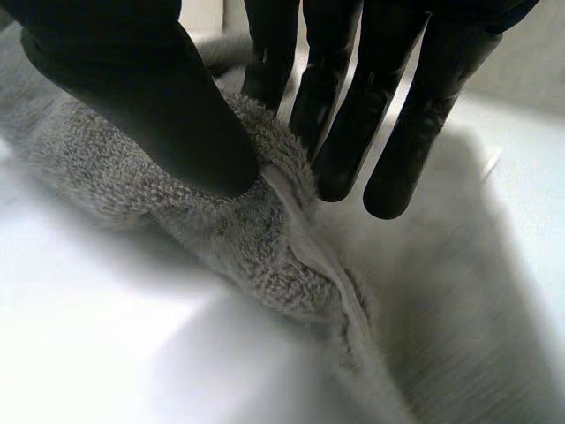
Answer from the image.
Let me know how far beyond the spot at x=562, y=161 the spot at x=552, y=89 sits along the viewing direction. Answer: 10.4 centimetres
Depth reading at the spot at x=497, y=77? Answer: 58.3 centimetres
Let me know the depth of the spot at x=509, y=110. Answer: 58.7 centimetres
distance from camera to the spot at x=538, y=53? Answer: 53.8 centimetres
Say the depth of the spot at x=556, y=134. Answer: 55.4 centimetres
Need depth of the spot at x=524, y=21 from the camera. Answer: 53.7 centimetres
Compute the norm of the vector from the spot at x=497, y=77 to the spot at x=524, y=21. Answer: 8.4 centimetres
